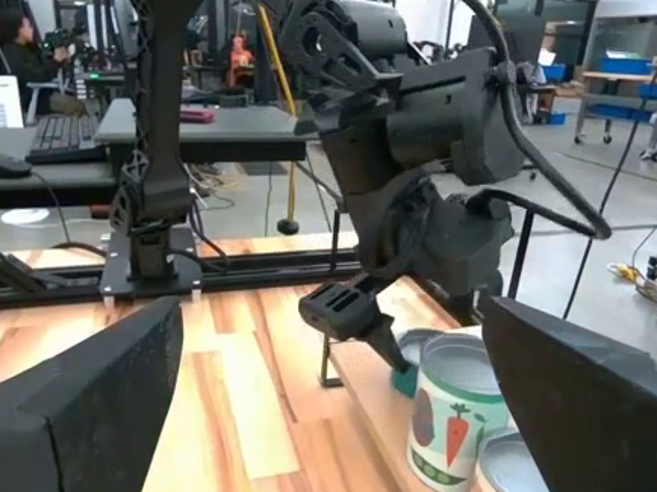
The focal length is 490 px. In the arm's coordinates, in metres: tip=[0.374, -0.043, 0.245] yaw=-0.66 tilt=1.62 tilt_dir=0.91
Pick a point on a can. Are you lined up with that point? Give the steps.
Can: pixel (460, 411)
Going straight down, the gripper lands: below the picture
Gap right in the picture ≈ 0.095 m
Gap up in the picture ≈ 0.146 m
Picture right, in the arm's axes = (cos(yaw), sin(yaw)) = (cos(-0.66), sin(-0.66)) = (0.790, -0.613)
Picture up, in the arm's axes = (-sin(yaw), cos(yaw)) = (0.613, 0.790)
Move = gap right × picture right + gap up × picture up = 0.095 × (0.790, -0.613) + 0.146 × (0.613, 0.790) = (0.165, 0.057) m
New position = tip + move = (0.374, -0.043) + (0.165, 0.057) = (0.539, 0.014) m
Length of the move = √(0.165² + 0.057²) = 0.175 m
Lined up (within 0.02 m)? 0.175 ≥ 0.02, so no
